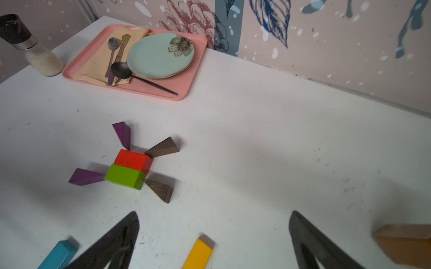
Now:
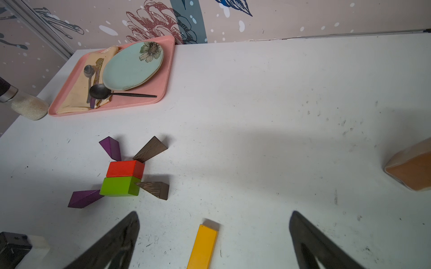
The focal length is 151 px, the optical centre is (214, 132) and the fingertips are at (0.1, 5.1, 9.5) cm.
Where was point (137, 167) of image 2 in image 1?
[146, 162]
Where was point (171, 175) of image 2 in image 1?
[177, 180]
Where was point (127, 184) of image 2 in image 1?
[134, 178]
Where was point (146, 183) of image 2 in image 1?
[154, 183]
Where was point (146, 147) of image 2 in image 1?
[160, 145]
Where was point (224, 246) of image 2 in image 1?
[215, 265]
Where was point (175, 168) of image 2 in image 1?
[183, 174]
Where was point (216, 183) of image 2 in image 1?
[219, 201]
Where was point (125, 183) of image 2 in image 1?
[132, 176]
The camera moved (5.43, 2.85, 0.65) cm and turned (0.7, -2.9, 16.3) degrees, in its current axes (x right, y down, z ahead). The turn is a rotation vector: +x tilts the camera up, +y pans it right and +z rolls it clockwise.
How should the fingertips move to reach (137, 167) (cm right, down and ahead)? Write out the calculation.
Same point in image 1: (146, 162)
Lens distortion: small
With the camera's turn undone = (146, 162) rotated by (-0.7, 2.9, -16.3) degrees = (166, 180)
Disparity in x = 166 - 137 = 29 px
Pixels from centre = 166 - 214 = -48 px
Depth = (focal length × move right - pixels from centre × move ahead) / disparity = (151 × 5.43 - (-48) × 0.65) / 29 = (819.93 - (-31.2)) / 29 = 851.13 / 29 = 29.3 cm
Right of the camera ≈ -14.8 cm
Down from the camera ≈ 6.3 cm
From the fingertips = (right, down, depth) - fingertips = (-14.8, 6.3, 29.3) - (0.1, 5.1, 9.5) = (-14.9, 1.2, 19.8) cm
Would closing now pinch that exact spot? no
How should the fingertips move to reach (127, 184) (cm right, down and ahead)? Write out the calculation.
Same point in image 1: (134, 178)
Lens distortion: small
With the camera's turn undone = (134, 178) rotated by (-0.7, 2.9, -16.3) degrees = (159, 198)
Disparity in x = 159 - 127 = 32 px
Pixels from centre = 159 - 214 = -55 px
Depth = (focal length × move right - pixels from centre × move ahead) / disparity = (151 × 5.43 - (-55) × 0.65) / 32 = (819.93 - (-35.75)) / 32 = 855.68 / 32 = 26.7 cm
Right of the camera ≈ -15.4 cm
Down from the camera ≈ 8.6 cm
From the fingertips = (right, down, depth) - fingertips = (-15.4, 8.6, 26.7) - (0.1, 5.1, 9.5) = (-15.5, 3.5, 17.2) cm
Would closing now pinch that exact spot? no
